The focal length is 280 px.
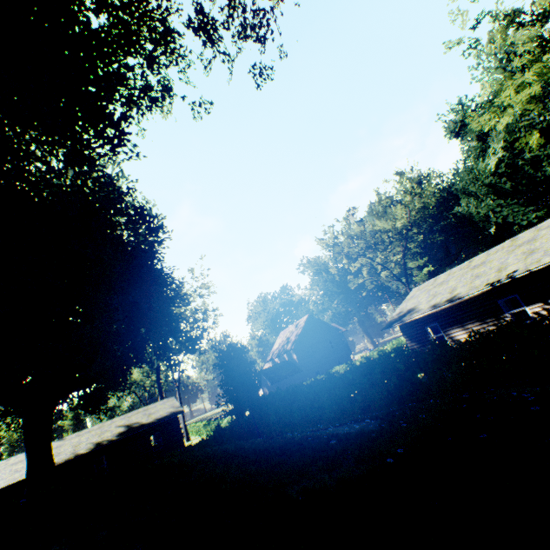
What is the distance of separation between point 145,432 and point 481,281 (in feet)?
108

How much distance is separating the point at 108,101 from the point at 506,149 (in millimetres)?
55134

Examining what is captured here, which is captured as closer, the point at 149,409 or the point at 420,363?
the point at 420,363

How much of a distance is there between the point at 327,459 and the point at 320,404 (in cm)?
1493

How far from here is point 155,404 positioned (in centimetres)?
3424

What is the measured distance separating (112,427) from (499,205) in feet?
236

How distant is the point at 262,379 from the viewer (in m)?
43.6

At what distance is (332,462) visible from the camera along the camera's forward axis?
2.55 meters

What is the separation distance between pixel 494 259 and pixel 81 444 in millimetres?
38822

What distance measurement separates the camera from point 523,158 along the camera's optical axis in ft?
144

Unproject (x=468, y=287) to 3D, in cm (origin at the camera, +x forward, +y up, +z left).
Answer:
(1688, -75, -1177)

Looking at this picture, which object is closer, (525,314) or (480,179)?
(525,314)

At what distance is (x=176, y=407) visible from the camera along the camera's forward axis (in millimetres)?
31938

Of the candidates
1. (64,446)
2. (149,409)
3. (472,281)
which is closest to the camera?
(472,281)

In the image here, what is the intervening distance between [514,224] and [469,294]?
56216mm

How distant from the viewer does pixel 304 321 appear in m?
46.8

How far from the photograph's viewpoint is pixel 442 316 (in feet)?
61.5

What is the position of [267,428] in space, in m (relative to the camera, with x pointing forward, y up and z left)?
(22.60, -12.48, 0.64)

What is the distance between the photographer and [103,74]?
14.4 metres

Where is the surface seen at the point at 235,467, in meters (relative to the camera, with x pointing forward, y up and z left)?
(2.62, -1.81, 0.37)

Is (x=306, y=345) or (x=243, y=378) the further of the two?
(x=306, y=345)

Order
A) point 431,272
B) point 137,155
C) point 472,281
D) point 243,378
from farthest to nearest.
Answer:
point 431,272 → point 243,378 → point 472,281 → point 137,155

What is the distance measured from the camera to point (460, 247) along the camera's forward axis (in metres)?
71.3
